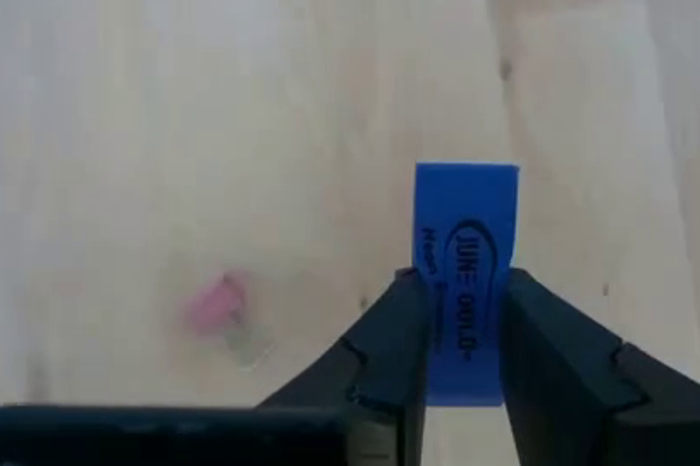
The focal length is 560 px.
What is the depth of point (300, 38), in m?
0.152
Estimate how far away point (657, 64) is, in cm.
16.6
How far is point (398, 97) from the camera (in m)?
0.155
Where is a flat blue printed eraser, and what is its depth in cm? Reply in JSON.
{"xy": [465, 270], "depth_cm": 10.0}
